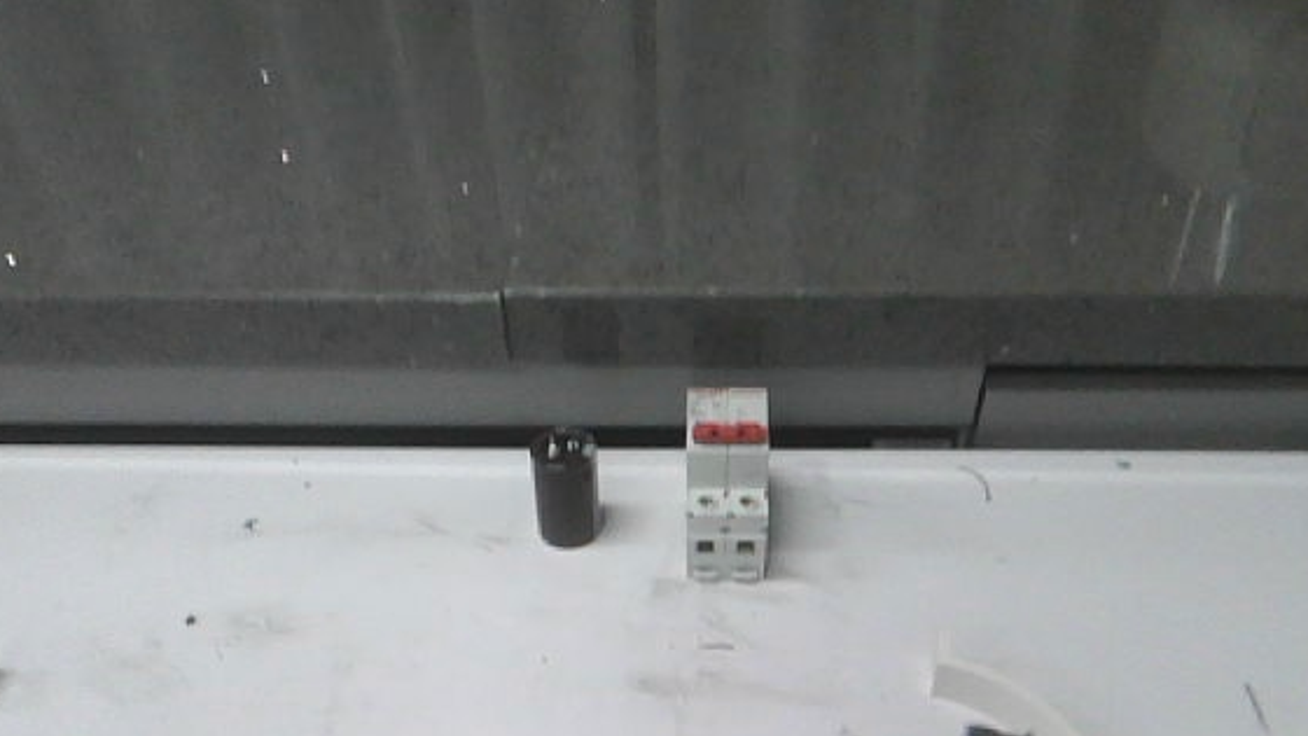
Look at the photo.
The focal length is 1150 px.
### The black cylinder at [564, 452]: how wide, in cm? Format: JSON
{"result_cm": 2.7}

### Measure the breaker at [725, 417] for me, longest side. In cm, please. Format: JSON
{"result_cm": 8.3}

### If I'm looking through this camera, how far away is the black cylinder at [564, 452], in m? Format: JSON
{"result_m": 0.504}

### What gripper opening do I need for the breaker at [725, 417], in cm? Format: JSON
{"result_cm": 3.4}

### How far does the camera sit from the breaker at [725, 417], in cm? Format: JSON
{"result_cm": 48.8}

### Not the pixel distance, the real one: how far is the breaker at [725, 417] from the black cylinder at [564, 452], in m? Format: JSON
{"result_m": 0.072}

